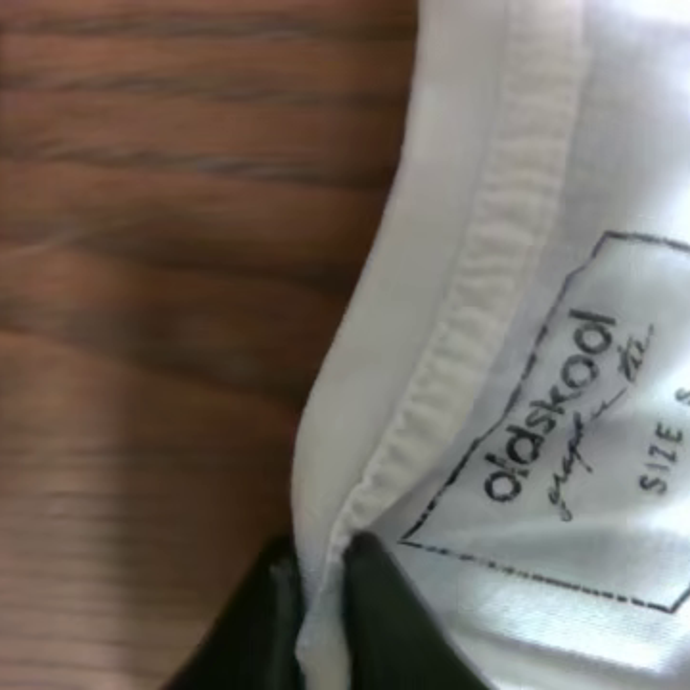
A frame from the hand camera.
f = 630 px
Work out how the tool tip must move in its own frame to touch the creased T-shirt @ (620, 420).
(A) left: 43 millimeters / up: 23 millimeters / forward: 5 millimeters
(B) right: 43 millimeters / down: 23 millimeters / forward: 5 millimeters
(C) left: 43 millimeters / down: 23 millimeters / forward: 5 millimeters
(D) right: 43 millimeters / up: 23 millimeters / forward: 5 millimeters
D

